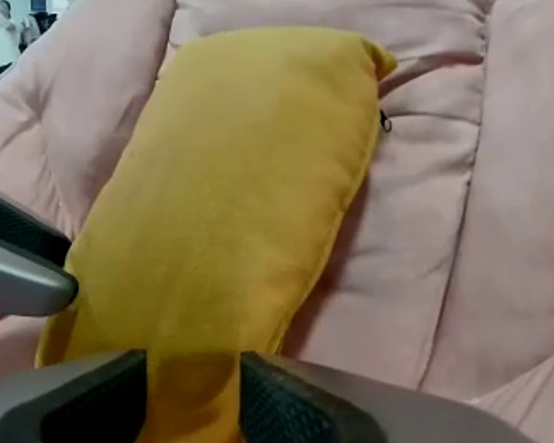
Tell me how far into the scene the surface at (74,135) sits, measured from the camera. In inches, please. roughly 8.6 in
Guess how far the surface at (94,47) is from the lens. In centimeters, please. roughly 21.9 cm
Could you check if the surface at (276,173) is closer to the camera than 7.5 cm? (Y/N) N
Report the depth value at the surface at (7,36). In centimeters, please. roughly 168.7 cm
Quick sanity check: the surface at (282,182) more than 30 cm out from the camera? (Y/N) N
